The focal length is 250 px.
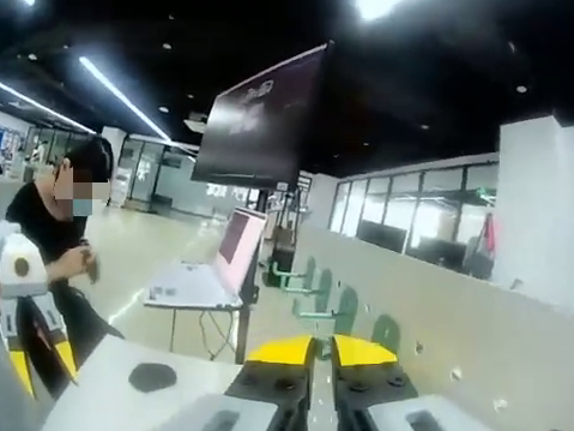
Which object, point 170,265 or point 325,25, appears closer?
point 170,265

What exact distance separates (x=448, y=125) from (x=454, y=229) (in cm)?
162.8

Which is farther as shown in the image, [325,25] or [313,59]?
[325,25]

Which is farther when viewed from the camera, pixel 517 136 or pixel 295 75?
pixel 517 136

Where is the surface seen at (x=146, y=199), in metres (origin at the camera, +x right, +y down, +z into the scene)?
(-3.495, -0.385, 5.597)

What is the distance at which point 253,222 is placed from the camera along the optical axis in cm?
72.2

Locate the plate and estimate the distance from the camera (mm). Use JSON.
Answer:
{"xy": [495, 342], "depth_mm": 56}

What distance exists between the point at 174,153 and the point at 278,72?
228.53 inches

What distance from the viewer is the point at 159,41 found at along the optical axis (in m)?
2.11

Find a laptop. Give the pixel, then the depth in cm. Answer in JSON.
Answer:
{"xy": [201, 283], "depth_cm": 72.2}

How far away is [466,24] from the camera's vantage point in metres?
1.12

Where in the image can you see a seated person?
(58, 239)

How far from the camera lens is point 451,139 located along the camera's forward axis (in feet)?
9.79

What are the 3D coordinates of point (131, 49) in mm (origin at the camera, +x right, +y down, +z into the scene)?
(-2030, -2031, 2216)

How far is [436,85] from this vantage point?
6.634 ft

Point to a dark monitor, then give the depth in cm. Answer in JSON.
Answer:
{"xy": [261, 120], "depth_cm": 60.1}

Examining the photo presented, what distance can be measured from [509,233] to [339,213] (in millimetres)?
3690

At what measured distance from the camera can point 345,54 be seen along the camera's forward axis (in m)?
2.04

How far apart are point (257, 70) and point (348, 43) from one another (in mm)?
1171

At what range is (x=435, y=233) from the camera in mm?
3667

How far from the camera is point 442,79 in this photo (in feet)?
6.22
